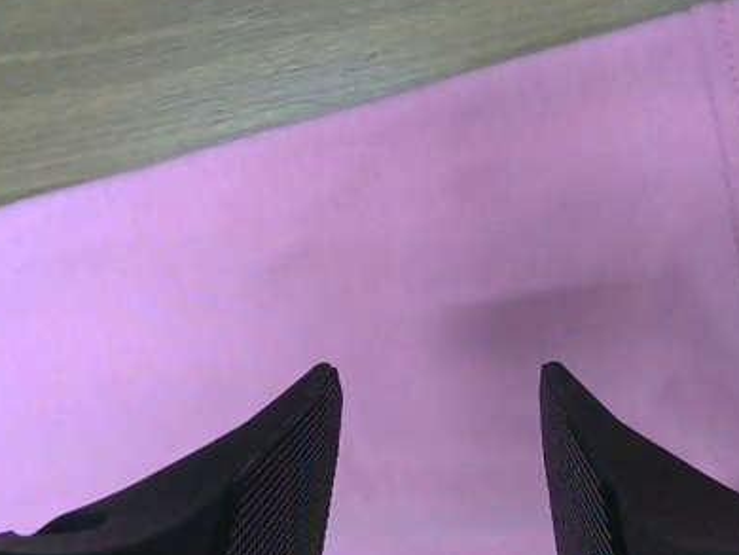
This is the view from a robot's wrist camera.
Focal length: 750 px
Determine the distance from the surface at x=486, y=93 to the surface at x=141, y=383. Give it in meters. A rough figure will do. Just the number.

0.13

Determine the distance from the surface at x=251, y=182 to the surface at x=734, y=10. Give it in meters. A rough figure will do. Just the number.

0.12

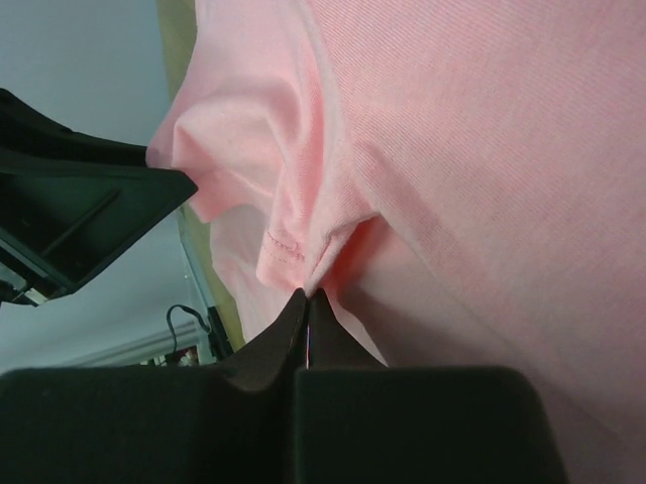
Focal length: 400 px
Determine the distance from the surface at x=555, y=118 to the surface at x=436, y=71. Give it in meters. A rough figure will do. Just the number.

0.03

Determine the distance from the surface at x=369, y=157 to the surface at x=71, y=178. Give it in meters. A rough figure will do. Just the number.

0.15

